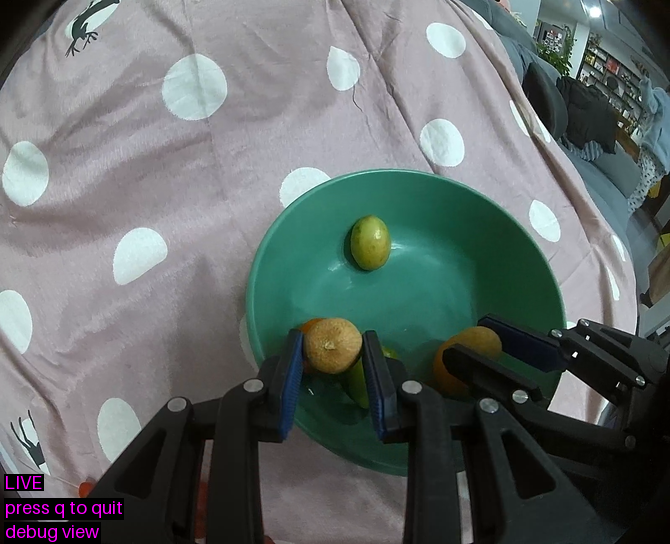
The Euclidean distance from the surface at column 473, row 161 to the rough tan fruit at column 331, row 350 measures 13 inches.
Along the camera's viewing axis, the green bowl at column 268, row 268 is 6 inches out.
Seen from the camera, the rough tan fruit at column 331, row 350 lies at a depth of 4 inches.
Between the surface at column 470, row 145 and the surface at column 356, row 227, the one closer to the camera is the surface at column 356, row 227.
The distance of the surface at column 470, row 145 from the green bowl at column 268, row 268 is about 13 inches.
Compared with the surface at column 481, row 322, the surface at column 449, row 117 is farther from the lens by 6 inches.
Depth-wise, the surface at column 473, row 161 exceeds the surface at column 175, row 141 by 4 inches.
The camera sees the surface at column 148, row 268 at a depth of 8 inches.
